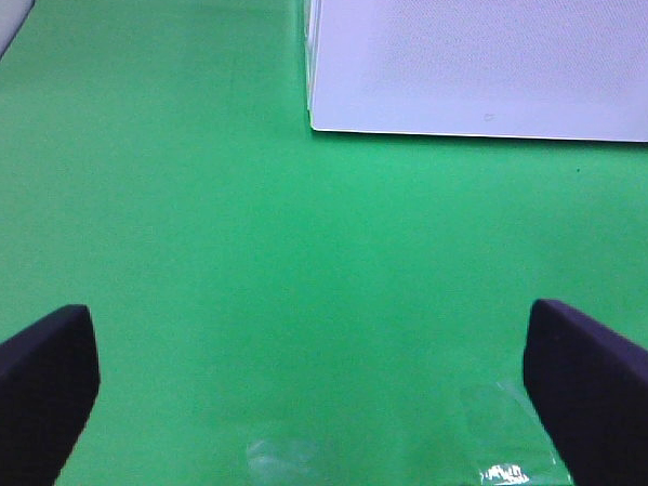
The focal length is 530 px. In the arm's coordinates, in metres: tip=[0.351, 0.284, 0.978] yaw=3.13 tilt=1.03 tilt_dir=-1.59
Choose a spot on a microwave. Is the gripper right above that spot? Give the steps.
Microwave: pixel (489, 52)
Where the gripper would land: below the picture
Offset right in the picture: about 0.159 m
Offset up in the picture: about 0.342 m
Picture right, in the arm's axes = (cos(yaw), sin(yaw)) = (cos(3.13), sin(3.13)) = (-1.000, 0.012)
Picture up, in the arm's axes = (-sin(yaw), cos(yaw)) = (-0.012, -1.000)
Move = offset right * picture right + offset up * picture up = 0.159 * (-1.000, 0.012) + 0.342 * (-0.012, -1.000) = (-0.163, -0.340) m
New position = tip + move = (0.351, 0.284) + (-0.163, -0.340) = (0.188, -0.056) m
Distance to move = sqrt((-0.163)^2 + (-0.340)^2) = 0.377 m
Lined up (within 0.02 m)? 0.377 >= 0.02, so no
